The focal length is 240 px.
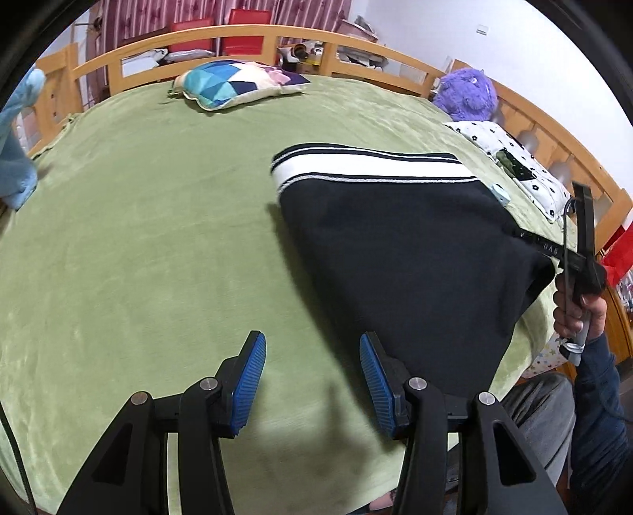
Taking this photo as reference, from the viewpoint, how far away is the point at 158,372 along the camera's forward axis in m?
0.15

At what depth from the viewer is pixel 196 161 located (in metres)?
0.32

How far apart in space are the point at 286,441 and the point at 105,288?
0.725 ft

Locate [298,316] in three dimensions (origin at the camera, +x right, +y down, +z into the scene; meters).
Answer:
(-0.012, 0.035, 0.208)

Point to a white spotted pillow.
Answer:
(510, 155)

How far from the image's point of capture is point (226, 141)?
0.37 m

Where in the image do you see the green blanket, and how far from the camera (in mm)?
(138, 237), 224 mm

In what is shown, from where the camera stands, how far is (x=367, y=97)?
74.6 centimetres

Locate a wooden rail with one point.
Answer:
[245,30]

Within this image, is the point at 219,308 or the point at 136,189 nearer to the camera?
the point at 219,308

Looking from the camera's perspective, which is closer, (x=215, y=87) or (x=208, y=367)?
(x=208, y=367)

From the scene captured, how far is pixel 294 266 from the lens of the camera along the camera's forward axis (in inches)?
9.37

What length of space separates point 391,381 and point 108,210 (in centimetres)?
37.3

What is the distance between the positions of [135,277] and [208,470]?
0.22 metres

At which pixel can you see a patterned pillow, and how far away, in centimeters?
(237, 81), 43.7 centimeters

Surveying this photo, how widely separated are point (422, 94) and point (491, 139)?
1.864 feet

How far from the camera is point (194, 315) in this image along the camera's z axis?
0.620 ft

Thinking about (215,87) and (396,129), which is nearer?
(215,87)

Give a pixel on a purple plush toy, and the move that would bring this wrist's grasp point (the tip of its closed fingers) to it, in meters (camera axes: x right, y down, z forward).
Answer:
[467,92], offset (0.808, -0.987, 0.670)

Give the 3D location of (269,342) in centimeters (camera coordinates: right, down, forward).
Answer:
(-3.5, 5.4, 19.0)

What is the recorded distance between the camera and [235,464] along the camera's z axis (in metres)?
0.13

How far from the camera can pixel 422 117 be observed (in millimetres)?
781

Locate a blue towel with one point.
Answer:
(12, 140)
